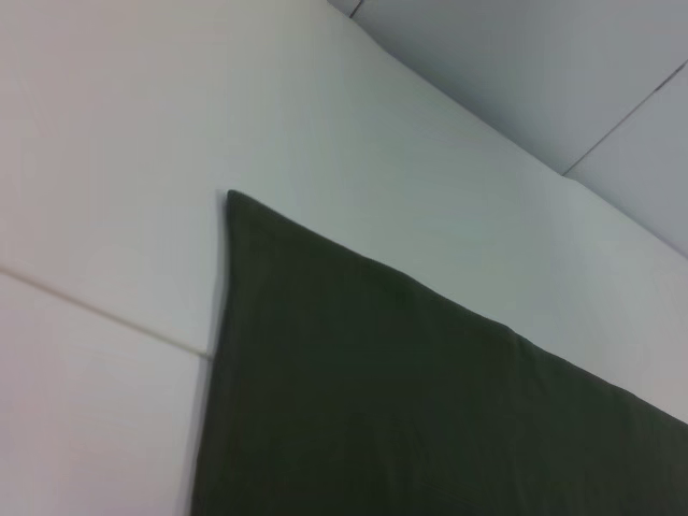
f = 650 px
- pixel (37, 281) z distance from camera (centimetres): 28.5
- pixel (483, 152) depth (from camera) (centimetres): 76.9
- excess range of pixel (504, 156) relative to pixel (205, 267) (centimetres): 45.4
- depth at pixel (468, 53) (centimetres): 81.7
